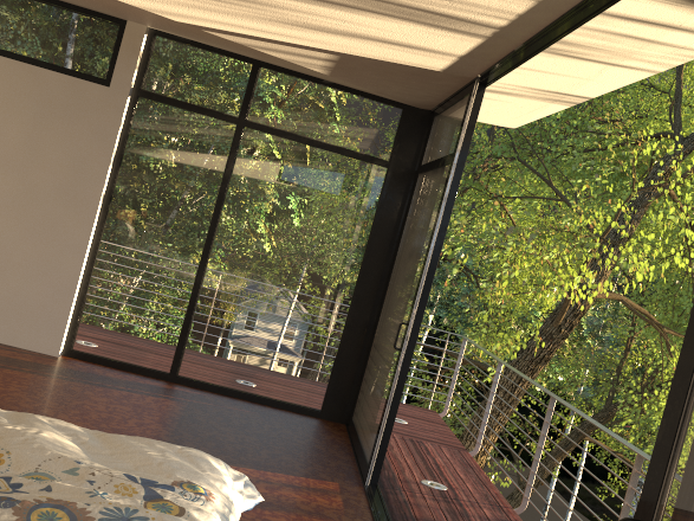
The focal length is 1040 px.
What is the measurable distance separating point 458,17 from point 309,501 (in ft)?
8.63

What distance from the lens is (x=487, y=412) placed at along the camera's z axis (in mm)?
8190

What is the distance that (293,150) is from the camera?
796 cm

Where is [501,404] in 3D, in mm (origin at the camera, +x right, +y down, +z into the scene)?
(1647, 1531, 11007)

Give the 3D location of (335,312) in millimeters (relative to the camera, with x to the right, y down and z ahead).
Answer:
(-86, 393, 8021)

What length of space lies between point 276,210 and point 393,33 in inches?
121

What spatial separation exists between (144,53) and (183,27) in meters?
1.86

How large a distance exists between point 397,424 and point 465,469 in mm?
1272

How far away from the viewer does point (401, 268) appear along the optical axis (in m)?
7.27

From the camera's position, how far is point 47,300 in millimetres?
7784

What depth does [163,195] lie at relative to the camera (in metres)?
7.91

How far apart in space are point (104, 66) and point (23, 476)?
17.9 ft

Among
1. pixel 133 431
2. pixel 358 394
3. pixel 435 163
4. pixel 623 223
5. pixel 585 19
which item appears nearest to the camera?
pixel 585 19

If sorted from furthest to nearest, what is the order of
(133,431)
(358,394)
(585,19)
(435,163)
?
1. (358,394)
2. (435,163)
3. (133,431)
4. (585,19)

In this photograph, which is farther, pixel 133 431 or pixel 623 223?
pixel 623 223

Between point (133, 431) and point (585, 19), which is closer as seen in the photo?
point (585, 19)

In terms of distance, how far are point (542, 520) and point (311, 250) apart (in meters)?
39.3

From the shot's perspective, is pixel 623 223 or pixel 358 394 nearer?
pixel 358 394

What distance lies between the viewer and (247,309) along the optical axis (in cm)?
798

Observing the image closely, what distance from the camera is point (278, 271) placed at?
7983 mm

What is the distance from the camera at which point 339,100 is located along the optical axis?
7.96 metres

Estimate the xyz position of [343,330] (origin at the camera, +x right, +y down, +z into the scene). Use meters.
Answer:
(-0.02, 0.54, 8.03)

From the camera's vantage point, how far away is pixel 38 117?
7736 millimetres
